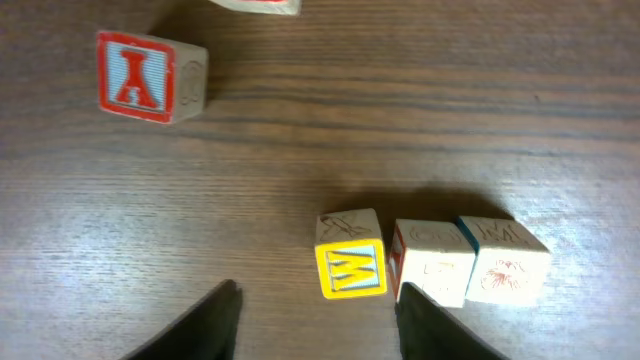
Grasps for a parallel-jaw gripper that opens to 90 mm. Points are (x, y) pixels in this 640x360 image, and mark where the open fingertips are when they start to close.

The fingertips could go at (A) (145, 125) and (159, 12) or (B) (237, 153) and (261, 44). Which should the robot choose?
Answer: A

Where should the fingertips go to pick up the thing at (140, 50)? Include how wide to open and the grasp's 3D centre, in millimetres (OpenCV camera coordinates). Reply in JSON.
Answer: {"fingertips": [[170, 136], [171, 10]], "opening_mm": 55, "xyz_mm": [-66, -46, 146]}

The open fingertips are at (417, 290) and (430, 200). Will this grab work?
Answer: Yes

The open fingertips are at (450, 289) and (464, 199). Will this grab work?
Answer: Yes

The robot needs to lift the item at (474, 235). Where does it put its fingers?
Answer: [[454, 309], [457, 175]]

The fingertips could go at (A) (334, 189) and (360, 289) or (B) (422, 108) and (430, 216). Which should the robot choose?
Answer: A

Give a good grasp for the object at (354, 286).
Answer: [[359, 175], [375, 295]]

